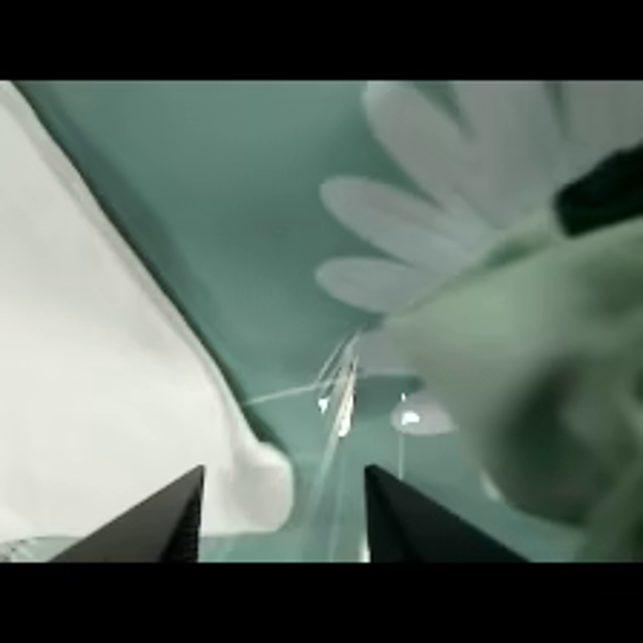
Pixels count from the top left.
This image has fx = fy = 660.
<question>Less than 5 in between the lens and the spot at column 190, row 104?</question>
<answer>no</answer>
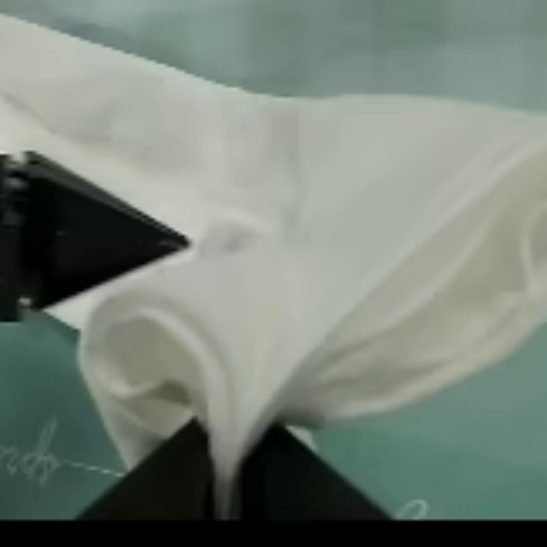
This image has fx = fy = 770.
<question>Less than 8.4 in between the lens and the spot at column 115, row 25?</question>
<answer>no</answer>
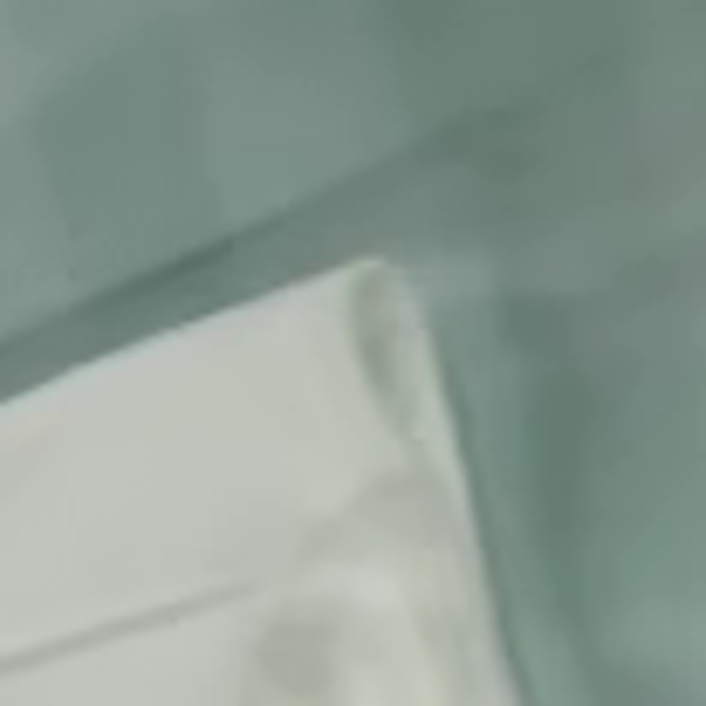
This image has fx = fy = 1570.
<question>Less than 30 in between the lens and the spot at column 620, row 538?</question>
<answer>yes</answer>
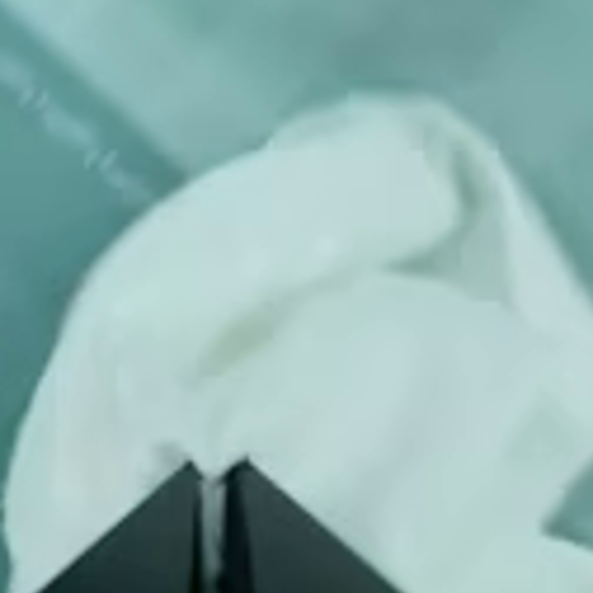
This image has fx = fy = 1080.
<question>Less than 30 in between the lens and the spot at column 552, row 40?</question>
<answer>yes</answer>
